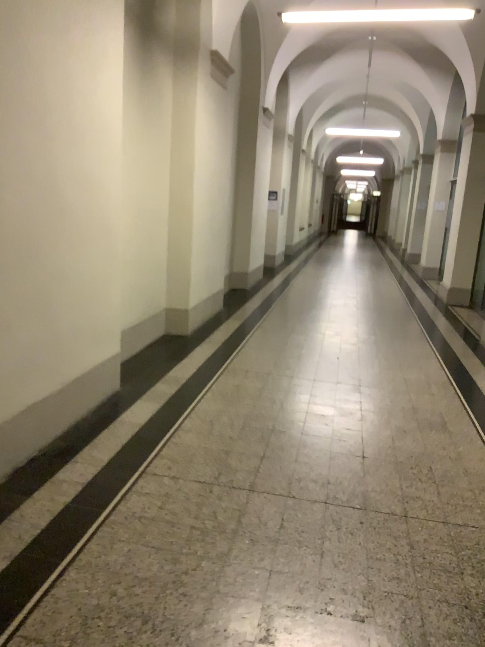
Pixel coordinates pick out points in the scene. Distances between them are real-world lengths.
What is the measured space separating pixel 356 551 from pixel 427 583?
0.32 m

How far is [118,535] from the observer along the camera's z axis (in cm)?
243

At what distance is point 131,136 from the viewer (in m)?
4.61

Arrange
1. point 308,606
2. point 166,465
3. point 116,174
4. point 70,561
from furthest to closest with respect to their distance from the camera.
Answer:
point 116,174 → point 166,465 → point 70,561 → point 308,606

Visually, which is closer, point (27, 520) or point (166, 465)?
point (27, 520)

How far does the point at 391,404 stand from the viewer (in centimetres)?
428

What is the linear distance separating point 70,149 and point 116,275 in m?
1.25

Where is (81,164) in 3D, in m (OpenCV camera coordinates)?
(-0.98, -0.93, 3.31)

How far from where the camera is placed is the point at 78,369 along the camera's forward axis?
3.55 m

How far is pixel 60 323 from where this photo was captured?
128 inches

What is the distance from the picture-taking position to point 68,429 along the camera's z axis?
345 centimetres

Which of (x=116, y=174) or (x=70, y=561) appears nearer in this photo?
(x=70, y=561)

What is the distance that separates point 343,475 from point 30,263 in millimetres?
2108

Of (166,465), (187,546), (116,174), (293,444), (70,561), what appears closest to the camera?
(70,561)

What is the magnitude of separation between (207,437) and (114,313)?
125cm

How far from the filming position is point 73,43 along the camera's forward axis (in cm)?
307

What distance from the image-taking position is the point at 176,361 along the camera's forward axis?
4988 mm

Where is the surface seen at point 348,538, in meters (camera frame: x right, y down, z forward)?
(0.50, 1.04, 2.53)

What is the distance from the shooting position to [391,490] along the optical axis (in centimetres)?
299

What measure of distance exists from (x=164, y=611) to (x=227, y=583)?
0.29 m

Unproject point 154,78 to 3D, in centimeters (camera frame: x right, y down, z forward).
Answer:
(-78, -212, 481)

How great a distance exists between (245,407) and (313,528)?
1.54 metres
